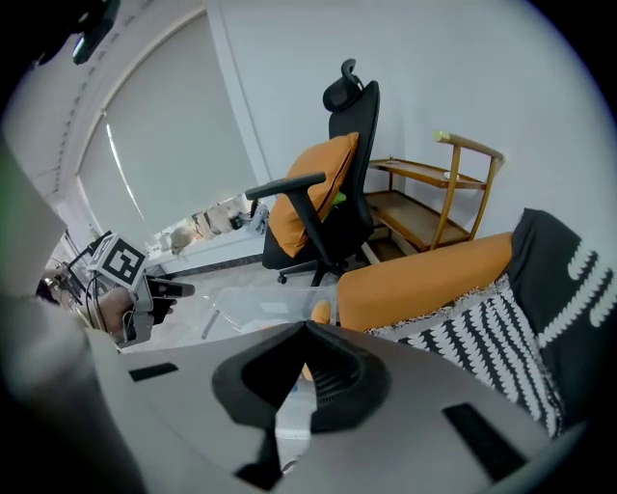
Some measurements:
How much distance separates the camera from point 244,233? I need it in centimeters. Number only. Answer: 118
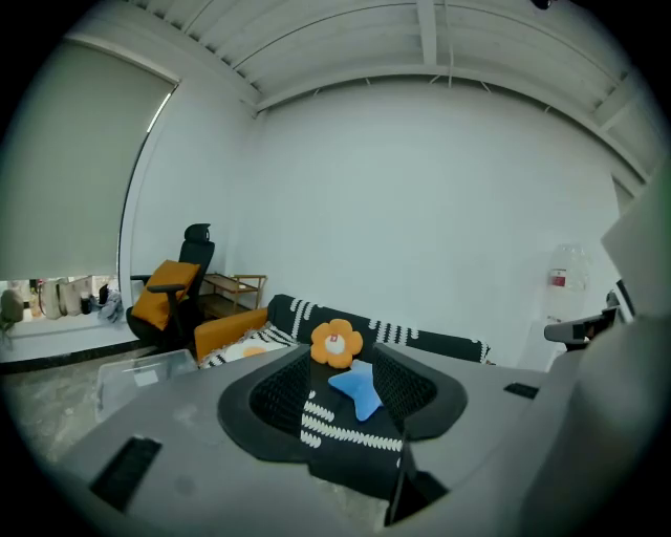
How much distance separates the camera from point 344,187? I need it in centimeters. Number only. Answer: 106
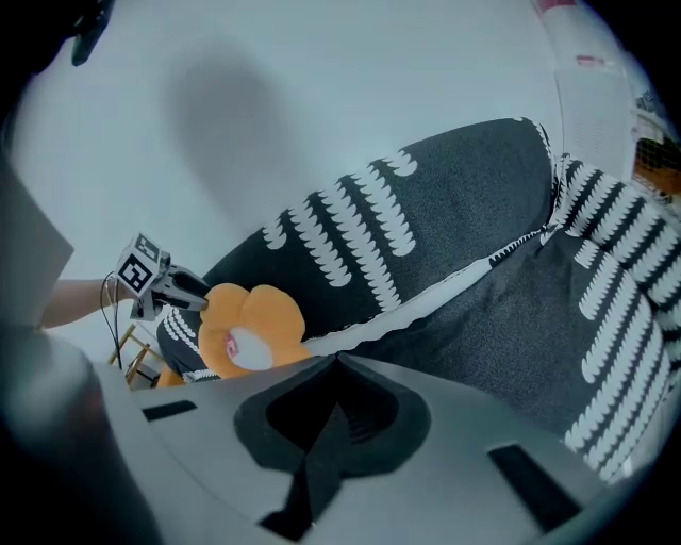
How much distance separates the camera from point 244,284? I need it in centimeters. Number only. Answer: 32
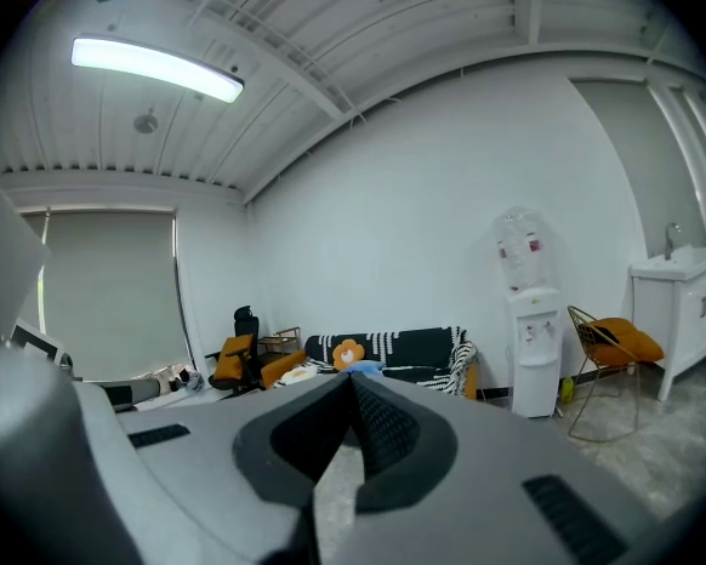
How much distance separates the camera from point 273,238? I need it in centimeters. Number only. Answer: 228
